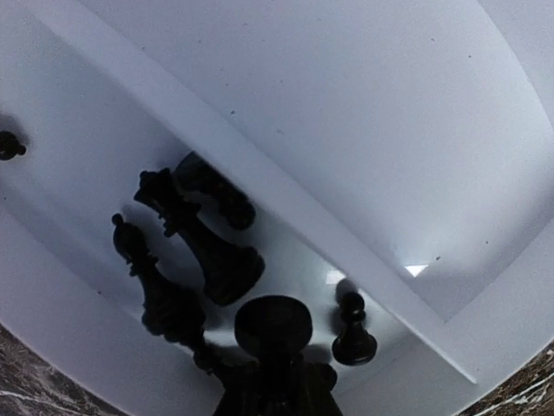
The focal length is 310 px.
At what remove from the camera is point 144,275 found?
85 mm

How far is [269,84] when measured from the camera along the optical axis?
74 millimetres

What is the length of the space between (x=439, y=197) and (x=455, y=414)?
7.3cm

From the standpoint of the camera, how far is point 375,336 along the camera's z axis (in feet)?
0.345

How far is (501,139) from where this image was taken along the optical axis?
0.078m

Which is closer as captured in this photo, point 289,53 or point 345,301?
point 289,53

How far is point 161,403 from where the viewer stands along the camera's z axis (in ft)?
0.277

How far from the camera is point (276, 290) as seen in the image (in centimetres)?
9.6

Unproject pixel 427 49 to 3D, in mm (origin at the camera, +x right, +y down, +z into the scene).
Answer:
(40, -42, 69)

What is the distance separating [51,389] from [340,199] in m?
0.202

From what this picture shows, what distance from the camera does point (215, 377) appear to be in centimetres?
10.7

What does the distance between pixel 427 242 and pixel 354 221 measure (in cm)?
2.7

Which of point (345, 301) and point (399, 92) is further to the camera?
point (345, 301)

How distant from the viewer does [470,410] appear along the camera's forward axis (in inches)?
5.53

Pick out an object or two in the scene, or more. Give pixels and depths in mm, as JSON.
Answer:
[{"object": "pawn", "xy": [352, 332], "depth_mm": 95}]

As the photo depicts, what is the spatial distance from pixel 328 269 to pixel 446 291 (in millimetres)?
47

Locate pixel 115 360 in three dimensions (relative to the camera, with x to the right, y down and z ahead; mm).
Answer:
(-53, 50, 83)
